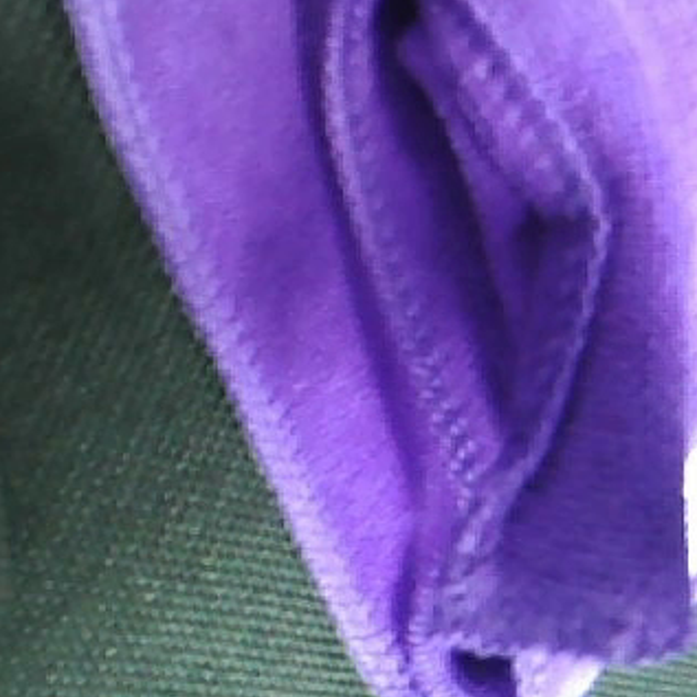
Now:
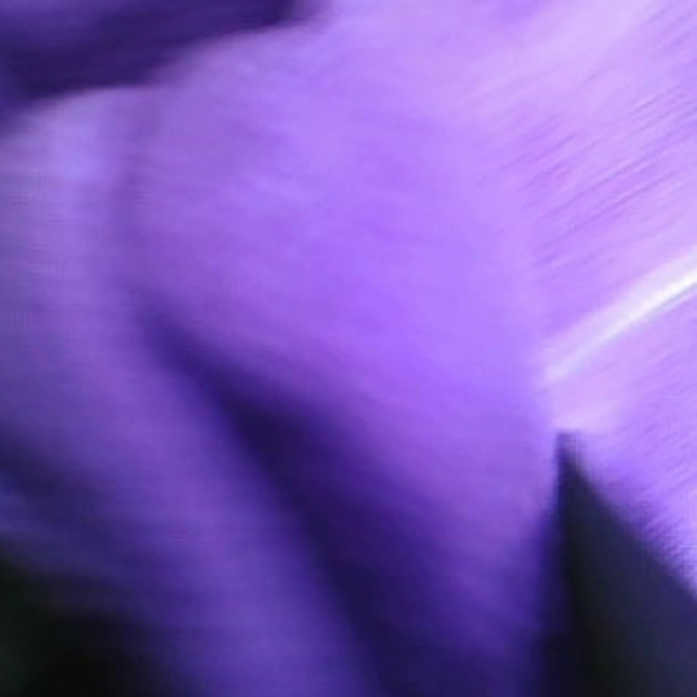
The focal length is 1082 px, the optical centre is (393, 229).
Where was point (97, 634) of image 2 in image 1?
on the gripper
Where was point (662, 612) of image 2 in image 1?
on the gripper
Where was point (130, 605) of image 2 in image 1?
on the gripper
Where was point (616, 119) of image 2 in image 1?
out of view
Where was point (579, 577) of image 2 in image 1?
on the gripper
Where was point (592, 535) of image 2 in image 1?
on the gripper
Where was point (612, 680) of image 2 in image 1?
on the gripper
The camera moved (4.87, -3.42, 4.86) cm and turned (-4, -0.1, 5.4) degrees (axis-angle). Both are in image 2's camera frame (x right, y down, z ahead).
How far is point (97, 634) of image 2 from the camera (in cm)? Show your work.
In image 1: it moves with the camera, so can't triangulate
Depth ≈ 7.8 cm
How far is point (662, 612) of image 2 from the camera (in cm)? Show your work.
In image 1: it moves with the camera, so can't triangulate
Depth ≈ 8.2 cm
